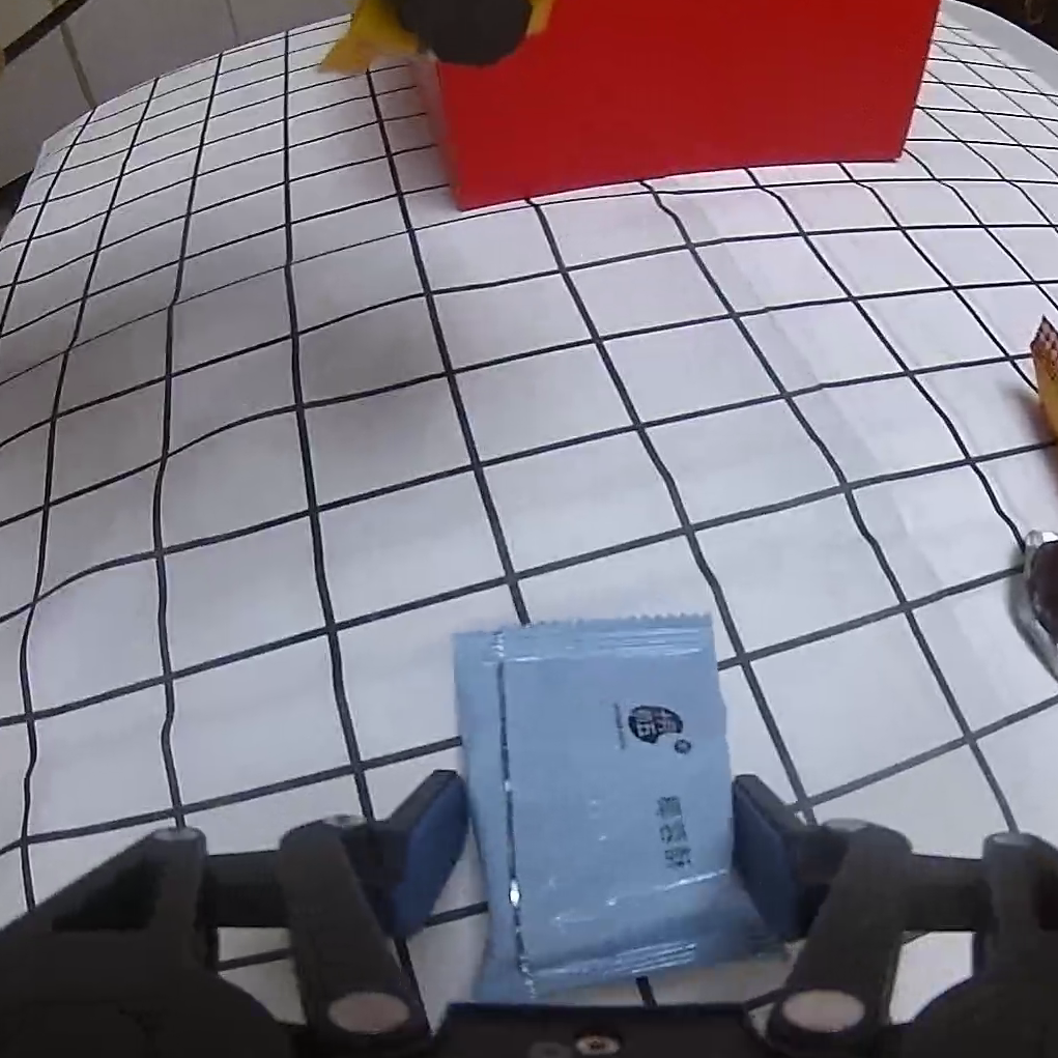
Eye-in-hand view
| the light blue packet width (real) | 0.05 metres |
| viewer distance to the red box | 0.24 metres |
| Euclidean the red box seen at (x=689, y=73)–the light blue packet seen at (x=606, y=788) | 0.25 metres |
